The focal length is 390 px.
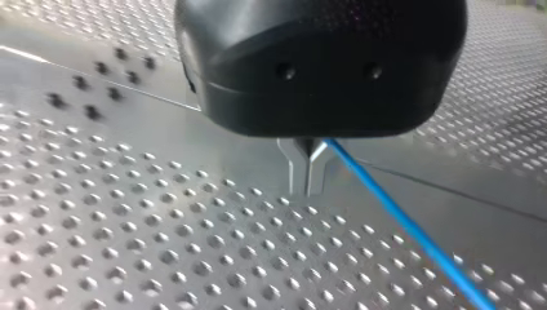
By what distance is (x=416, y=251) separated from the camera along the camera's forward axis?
259 millimetres

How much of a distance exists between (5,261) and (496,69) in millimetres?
558

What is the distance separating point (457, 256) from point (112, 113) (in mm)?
271

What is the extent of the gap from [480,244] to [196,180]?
202 millimetres

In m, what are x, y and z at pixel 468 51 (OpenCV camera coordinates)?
(0.265, -0.161, 0.547)

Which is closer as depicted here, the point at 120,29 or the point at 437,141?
the point at 437,141

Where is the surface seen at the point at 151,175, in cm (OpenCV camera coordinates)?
(-8.6, 0.5, 26.6)

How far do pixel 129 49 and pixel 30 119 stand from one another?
0.13 metres

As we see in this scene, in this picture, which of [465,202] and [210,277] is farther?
[465,202]

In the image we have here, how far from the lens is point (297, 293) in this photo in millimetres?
219

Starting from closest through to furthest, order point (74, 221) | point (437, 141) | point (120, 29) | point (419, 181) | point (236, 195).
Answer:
point (74, 221)
point (236, 195)
point (419, 181)
point (437, 141)
point (120, 29)

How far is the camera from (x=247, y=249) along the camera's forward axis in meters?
0.23

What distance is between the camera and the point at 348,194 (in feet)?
0.94

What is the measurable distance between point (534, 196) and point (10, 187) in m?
0.39

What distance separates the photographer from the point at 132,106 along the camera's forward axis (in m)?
0.32

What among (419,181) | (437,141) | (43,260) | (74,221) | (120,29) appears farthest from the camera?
(120,29)

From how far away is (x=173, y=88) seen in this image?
347 mm

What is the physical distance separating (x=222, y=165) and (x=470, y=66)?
0.39m

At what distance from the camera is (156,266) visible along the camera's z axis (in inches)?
8.50

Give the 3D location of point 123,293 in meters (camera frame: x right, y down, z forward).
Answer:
(-0.079, 0.065, 0.201)

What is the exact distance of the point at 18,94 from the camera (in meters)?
0.30

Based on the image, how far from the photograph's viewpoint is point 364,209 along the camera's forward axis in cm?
27.8

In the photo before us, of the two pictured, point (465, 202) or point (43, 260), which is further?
point (465, 202)
